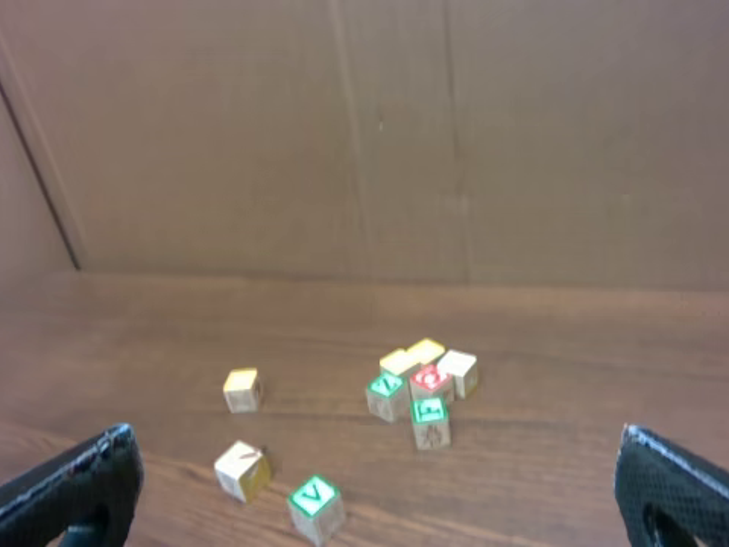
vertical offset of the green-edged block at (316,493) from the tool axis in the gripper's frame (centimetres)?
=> Go 23 centimetres down.
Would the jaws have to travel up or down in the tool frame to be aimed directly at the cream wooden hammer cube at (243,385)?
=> It's down.
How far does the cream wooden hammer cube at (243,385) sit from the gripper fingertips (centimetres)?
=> 44 centimetres.
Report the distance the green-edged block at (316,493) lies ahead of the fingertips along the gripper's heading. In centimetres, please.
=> Around 19 centimetres to go.
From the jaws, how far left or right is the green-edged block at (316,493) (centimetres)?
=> Looks like 4 centimetres to the left.
